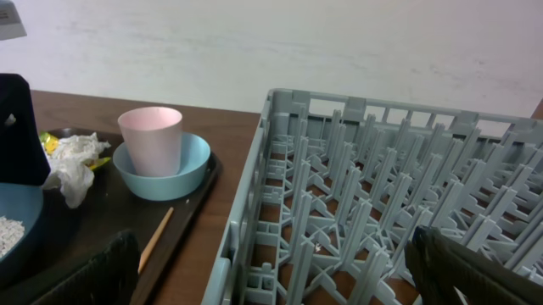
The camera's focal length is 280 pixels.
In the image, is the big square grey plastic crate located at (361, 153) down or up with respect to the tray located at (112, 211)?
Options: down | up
up
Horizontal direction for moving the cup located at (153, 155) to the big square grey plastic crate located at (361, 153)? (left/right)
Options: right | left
right
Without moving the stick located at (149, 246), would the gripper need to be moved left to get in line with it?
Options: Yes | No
Yes
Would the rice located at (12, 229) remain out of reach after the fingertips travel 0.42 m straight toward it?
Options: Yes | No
No
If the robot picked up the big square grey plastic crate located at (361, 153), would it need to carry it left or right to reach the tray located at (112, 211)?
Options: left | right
left
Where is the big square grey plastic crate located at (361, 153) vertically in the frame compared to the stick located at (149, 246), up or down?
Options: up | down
up
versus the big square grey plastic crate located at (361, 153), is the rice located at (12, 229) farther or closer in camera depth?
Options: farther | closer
closer
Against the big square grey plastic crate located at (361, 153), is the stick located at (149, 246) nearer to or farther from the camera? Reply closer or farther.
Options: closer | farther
closer
